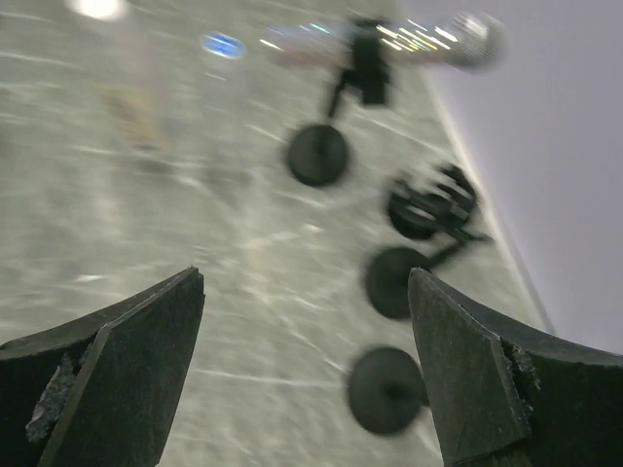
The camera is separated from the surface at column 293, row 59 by forty-one centimetres.
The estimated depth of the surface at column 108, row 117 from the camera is fifty-seven centimetres.
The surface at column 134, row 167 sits fifty-five centimetres from the camera.
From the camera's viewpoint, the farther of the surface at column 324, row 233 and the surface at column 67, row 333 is the surface at column 324, row 233.
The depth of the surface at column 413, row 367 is fifty centimetres.
